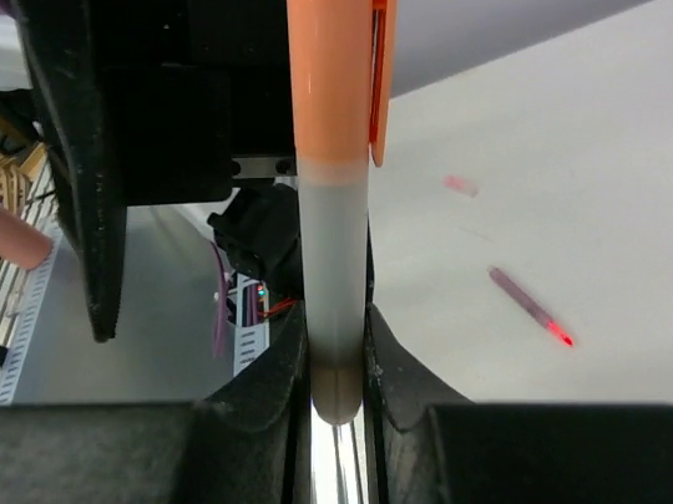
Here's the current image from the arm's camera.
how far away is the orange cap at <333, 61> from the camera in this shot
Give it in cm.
7.7 cm
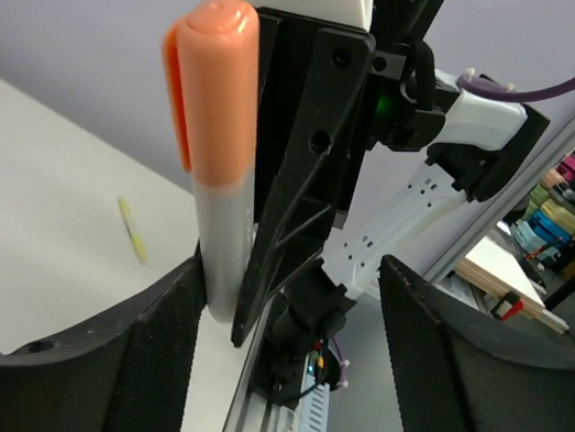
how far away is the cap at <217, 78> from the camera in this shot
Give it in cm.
9.0 cm
